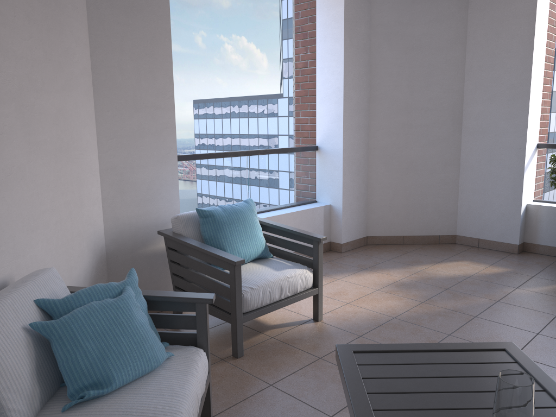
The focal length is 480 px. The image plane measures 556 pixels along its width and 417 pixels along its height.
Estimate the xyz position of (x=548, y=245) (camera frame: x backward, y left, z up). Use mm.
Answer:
(-4807, -2702, -366)

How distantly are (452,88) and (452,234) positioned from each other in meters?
1.57

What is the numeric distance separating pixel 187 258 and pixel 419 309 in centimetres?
172

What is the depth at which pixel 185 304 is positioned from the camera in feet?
7.03

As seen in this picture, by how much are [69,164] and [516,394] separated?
236cm

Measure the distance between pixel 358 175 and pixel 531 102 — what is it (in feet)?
5.87

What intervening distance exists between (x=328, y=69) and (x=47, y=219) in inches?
129

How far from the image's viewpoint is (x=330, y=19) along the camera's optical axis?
15.5 feet

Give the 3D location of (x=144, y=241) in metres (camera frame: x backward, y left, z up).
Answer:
(-3.35, 0.93, -0.23)

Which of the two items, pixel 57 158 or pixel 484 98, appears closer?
pixel 57 158

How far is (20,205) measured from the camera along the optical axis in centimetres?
212

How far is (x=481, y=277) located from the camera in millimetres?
4176

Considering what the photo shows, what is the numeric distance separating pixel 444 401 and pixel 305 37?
13.8 ft

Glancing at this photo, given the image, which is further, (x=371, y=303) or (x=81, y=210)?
(x=371, y=303)

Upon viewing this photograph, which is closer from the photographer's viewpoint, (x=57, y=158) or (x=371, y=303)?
(x=57, y=158)

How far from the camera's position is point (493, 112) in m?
4.86

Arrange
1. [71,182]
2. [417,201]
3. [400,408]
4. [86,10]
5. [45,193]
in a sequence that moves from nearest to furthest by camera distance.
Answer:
1. [400,408]
2. [45,193]
3. [71,182]
4. [86,10]
5. [417,201]

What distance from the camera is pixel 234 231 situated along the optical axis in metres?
3.17

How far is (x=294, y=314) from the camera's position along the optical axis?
3432 millimetres

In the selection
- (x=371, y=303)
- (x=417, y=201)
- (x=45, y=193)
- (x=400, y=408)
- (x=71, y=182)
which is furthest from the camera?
(x=417, y=201)

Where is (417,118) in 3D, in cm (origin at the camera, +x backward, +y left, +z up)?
(-509, -148, 95)

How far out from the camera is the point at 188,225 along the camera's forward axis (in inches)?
125

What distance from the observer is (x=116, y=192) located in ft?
10.4
